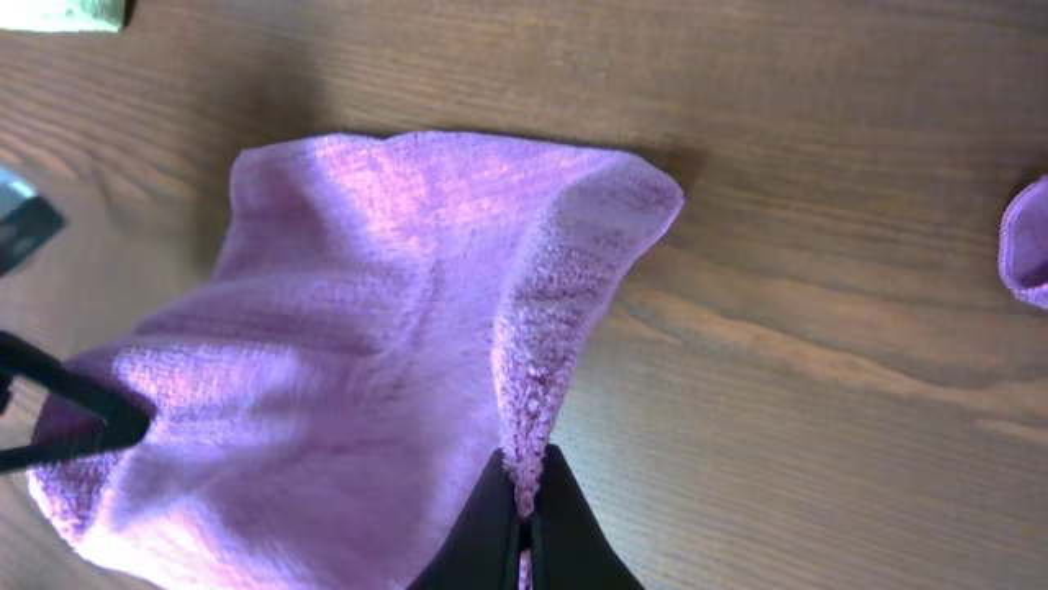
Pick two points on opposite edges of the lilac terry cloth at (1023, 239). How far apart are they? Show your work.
Actual size ≈ 4.9 cm
Edge pixels: (1023, 192), (1023, 299)
Apparent size = 299 − 192 = 107 px
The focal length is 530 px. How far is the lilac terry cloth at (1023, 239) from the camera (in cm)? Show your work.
Depth = focal length × actual size / apparent size = 530 × 4.9 / 107 = 24.3 cm
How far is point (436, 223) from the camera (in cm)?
31.3
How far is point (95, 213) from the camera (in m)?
0.386
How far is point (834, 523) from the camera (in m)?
0.259
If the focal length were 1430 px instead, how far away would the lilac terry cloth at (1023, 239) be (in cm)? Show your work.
Depth = focal length × actual size / apparent size = 1430 × 4.9 / 107 = 65.5 cm
